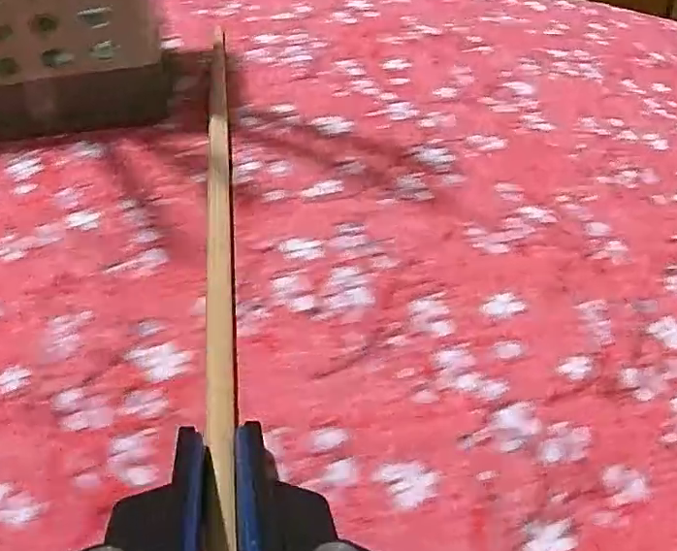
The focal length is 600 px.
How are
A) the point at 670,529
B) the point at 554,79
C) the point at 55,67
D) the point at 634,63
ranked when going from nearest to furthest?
the point at 670,529 < the point at 55,67 < the point at 554,79 < the point at 634,63

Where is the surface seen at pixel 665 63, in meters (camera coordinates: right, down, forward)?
(0.192, -0.119, 0.291)

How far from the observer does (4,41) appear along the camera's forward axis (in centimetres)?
17.3

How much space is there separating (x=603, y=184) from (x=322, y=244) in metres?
0.112

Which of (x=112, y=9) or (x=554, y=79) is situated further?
(x=554, y=79)

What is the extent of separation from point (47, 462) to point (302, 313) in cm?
7.4

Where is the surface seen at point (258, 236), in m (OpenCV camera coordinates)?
(-0.023, -0.011, 0.173)

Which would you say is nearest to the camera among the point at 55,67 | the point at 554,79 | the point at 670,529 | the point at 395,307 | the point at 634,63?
the point at 670,529

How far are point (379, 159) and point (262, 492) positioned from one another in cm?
13.3

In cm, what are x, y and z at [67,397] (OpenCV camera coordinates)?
(-6.5, 3.0, 13.2)

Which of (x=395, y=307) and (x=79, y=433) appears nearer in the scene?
(x=79, y=433)

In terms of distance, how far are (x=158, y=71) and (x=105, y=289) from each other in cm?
9.1

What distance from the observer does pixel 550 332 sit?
158 mm

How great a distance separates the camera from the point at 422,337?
0.154 metres

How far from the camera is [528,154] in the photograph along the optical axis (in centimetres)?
21.3

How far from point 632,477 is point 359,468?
70 mm

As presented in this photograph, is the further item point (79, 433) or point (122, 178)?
point (122, 178)

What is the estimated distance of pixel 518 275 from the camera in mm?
171

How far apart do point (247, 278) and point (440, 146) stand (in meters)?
0.091

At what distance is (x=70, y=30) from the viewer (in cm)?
17.6

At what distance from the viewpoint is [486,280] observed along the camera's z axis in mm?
168

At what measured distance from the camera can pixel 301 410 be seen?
0.448 feet

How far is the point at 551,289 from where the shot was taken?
168mm
